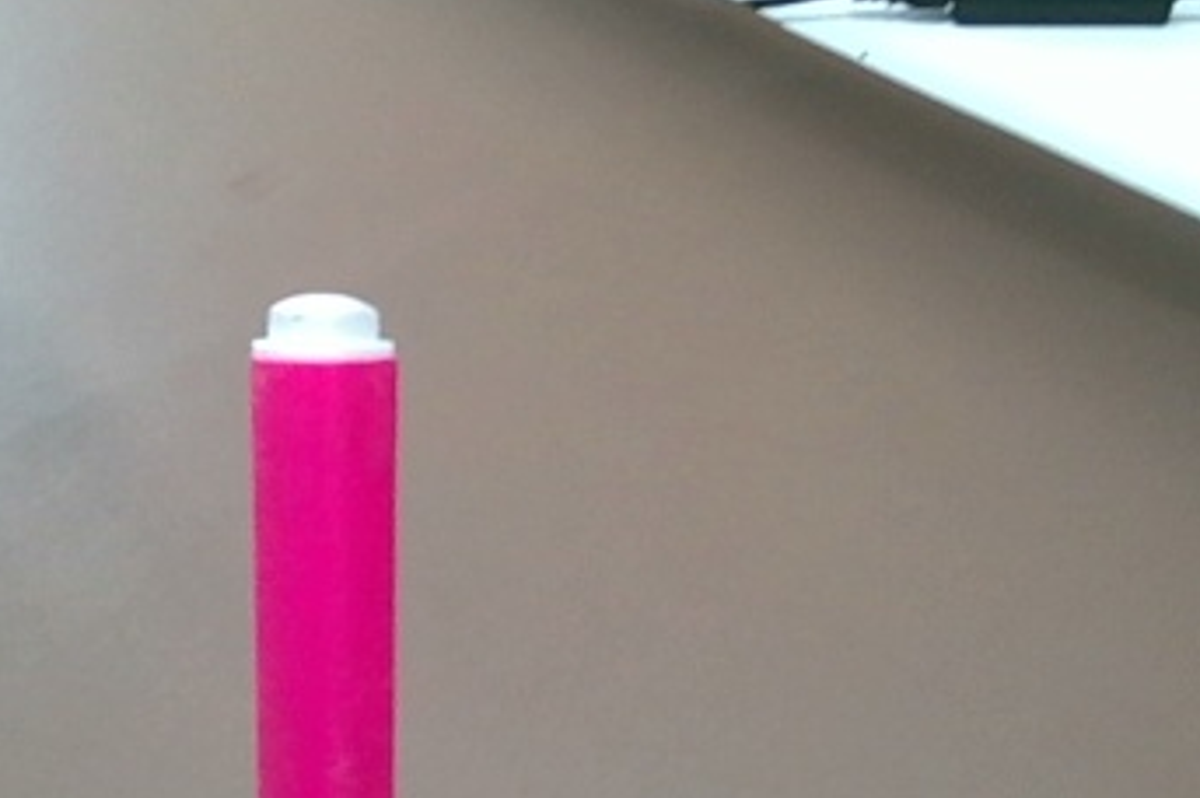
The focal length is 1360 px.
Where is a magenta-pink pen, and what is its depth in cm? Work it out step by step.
Location: (327, 376)
Edges: (260, 743), (393, 743)
Apparent size = 393 - 260 = 133 px
Real size ≈ 1.4 cm
Depth = focal length · real size / apparent size = 1360 · 1.4 / 133 = 14.3 cm
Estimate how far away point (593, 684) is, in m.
0.41
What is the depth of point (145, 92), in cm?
71.3
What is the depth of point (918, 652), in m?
0.41
